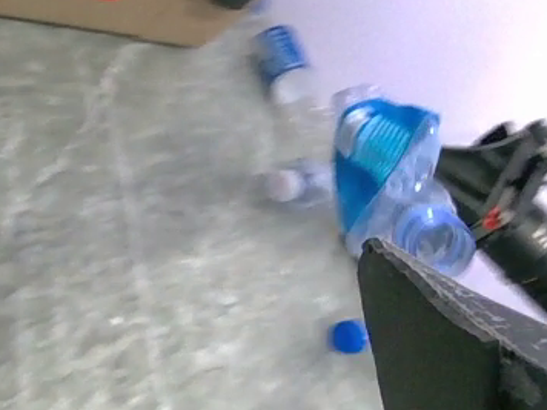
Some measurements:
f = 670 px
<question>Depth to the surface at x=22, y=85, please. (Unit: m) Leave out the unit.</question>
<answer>0.514</answer>
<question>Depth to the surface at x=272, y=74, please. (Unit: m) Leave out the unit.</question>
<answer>0.800</answer>
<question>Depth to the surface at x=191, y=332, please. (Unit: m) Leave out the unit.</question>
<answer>0.513</answer>
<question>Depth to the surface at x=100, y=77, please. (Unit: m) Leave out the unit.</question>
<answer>0.593</answer>
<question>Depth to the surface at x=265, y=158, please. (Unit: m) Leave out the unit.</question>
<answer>0.732</answer>
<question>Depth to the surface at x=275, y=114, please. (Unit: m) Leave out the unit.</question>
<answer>0.808</answer>
